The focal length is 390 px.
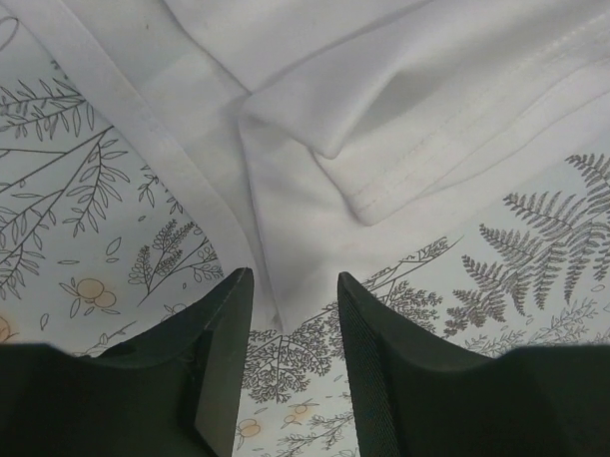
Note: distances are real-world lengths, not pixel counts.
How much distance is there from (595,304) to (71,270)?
28.7 cm

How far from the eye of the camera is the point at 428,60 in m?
0.138

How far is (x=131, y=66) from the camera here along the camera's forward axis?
0.125m

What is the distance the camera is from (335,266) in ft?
0.592

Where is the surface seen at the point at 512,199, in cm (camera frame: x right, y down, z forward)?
(9.9, -1.4, 18.8)

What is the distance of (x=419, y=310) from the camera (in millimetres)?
206

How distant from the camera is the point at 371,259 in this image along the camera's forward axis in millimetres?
183

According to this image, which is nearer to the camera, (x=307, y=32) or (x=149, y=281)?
(x=307, y=32)

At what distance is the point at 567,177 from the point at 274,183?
0.144 meters

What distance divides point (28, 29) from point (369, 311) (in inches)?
5.05

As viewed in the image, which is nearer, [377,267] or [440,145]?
[440,145]

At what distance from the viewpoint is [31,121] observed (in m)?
0.124

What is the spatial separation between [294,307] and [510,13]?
14.5 cm

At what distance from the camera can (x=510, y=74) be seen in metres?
0.154

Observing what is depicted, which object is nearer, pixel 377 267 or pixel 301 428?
pixel 377 267

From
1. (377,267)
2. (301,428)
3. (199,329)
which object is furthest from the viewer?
(301,428)

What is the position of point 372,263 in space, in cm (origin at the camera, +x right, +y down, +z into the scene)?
(3.2, 1.7, 18.4)

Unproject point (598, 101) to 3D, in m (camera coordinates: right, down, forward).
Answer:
(0.130, -0.056, 0.175)

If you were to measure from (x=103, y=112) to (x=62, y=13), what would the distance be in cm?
3.0

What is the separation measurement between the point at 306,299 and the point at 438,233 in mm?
70

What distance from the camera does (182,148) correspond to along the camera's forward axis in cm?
14.0

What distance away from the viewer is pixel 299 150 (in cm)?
15.1

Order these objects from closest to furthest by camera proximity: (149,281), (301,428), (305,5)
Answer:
(305,5) < (149,281) < (301,428)
